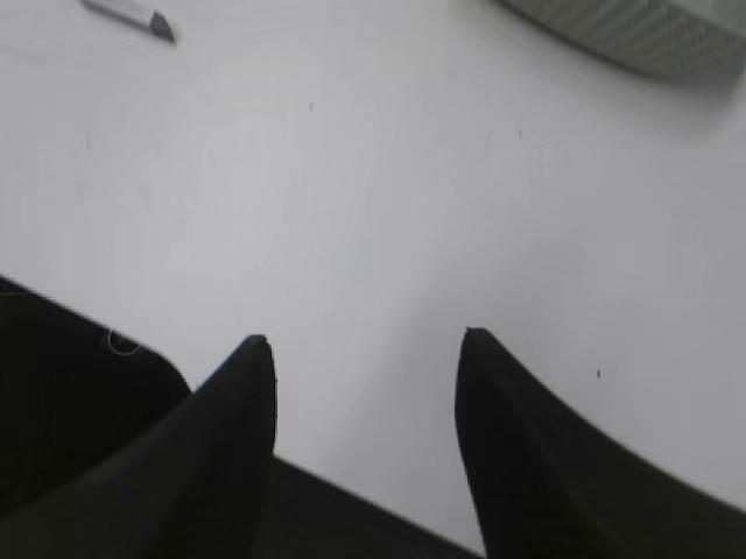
1. Is the basket located at (x=630, y=28) located at the right of the gripper, in this picture?
Yes
2. how far forward along the tool axis is the basket located at (x=630, y=28) relative to the finger tips
It's 8.7 inches.
